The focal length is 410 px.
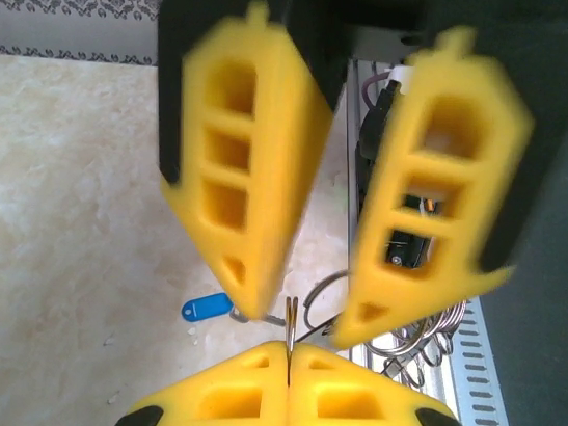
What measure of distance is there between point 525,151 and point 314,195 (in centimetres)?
41.9

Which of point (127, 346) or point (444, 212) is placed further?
point (127, 346)

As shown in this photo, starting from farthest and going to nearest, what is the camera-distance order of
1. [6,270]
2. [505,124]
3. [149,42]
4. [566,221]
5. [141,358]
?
[149,42], [566,221], [6,270], [141,358], [505,124]

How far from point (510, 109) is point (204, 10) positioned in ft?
0.179

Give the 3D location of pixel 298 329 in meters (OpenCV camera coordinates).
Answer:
(0.014, 0.108, 0.377)

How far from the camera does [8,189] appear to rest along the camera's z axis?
473 mm

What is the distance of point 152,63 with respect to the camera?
2.367ft

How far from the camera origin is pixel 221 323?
378 millimetres

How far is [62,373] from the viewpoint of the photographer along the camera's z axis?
345 millimetres

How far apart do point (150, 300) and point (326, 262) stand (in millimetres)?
179

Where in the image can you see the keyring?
[292,321]

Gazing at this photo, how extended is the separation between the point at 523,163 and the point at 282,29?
0.045 meters

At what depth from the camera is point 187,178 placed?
0.280 ft

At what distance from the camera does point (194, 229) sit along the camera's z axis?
8.9 centimetres

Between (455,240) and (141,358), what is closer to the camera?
(455,240)

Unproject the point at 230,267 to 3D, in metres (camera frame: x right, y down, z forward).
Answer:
(-0.012, 0.012, 0.090)

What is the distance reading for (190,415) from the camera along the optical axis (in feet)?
0.208

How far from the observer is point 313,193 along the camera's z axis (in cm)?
48.5

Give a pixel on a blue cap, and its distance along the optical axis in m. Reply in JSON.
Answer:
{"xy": [207, 307], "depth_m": 0.385}
